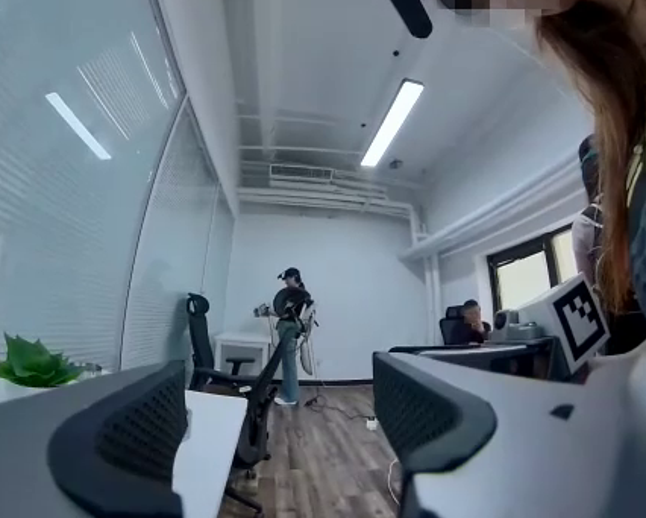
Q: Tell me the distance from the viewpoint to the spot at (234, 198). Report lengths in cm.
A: 295.5 cm.
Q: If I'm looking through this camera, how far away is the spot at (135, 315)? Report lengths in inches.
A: 34.3 in.
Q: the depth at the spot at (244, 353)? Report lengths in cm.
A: 229.7 cm.
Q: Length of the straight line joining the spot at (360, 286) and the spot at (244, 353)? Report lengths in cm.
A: 197.2 cm.
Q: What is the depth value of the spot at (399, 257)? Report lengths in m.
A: 3.854 m.
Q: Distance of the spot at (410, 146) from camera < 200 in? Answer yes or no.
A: Yes.
